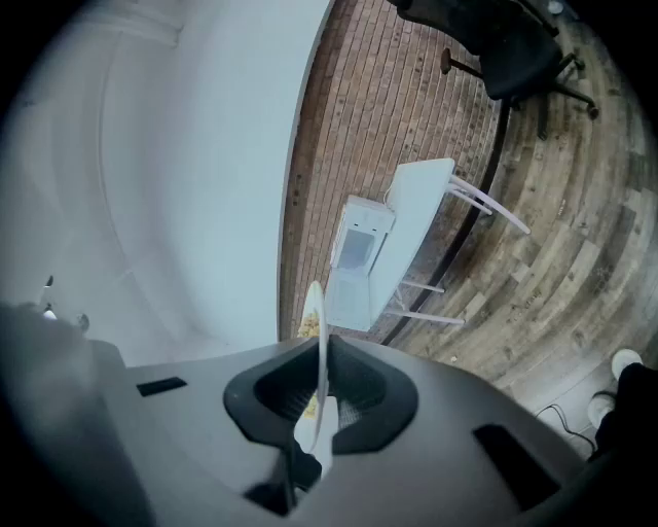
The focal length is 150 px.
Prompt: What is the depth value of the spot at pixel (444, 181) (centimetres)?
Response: 39.7 centimetres.

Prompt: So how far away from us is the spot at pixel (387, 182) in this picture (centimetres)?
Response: 93.9 centimetres.

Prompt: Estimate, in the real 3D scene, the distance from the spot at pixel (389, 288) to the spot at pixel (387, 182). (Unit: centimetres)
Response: 71.8 centimetres.

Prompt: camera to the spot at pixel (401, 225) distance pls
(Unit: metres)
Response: 0.673 metres.

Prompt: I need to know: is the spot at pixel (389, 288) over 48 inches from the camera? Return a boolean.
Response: False

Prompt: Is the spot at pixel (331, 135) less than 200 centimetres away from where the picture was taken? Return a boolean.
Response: True

